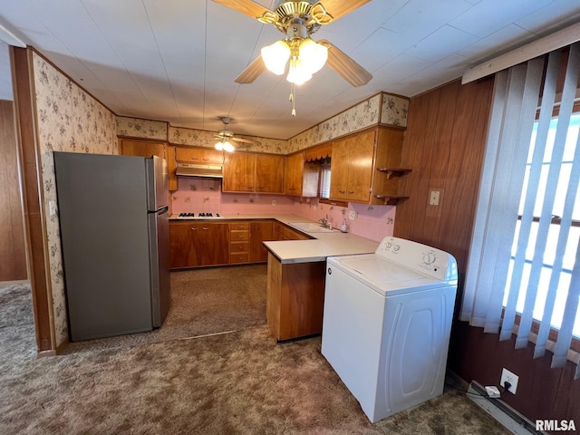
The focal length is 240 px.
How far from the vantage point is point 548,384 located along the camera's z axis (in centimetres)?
136

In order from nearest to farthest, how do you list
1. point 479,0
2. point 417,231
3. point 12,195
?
point 479,0 < point 417,231 < point 12,195

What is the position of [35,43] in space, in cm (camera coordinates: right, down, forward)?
(-174, -119, 162)

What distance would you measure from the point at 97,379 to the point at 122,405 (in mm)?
387

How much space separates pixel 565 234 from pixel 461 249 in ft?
2.01

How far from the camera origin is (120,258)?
2.17 metres

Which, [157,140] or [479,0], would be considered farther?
[157,140]

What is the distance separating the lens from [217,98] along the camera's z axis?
8.39ft

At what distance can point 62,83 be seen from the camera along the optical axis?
2.02m

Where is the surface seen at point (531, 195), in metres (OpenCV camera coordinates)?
(1.42, -0.13, 1.39)

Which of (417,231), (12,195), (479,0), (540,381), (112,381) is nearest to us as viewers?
(479,0)

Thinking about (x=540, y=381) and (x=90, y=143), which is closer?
(x=540, y=381)

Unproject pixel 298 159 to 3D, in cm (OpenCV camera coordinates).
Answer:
(14, -97, 399)

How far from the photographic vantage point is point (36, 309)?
1.86m

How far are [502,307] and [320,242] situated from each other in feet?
4.92

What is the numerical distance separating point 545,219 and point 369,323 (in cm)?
114

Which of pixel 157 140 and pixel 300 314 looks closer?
pixel 300 314

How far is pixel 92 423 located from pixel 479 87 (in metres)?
3.36

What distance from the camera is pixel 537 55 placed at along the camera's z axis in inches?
52.1

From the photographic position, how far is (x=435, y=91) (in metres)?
2.05

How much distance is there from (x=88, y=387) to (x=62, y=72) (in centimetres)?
249

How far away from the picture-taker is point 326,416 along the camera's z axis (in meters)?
1.51

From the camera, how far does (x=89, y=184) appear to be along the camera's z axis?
2.02 meters
